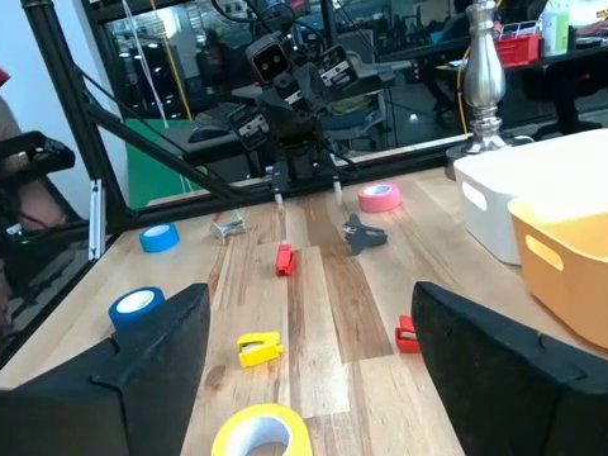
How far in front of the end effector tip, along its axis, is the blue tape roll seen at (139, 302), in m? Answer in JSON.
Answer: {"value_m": 0.305}
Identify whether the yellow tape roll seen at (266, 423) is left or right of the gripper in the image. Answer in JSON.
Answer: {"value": "left"}
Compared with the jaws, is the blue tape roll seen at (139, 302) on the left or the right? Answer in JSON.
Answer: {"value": "left"}
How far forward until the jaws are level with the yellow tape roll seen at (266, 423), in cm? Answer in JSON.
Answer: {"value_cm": 11.4}
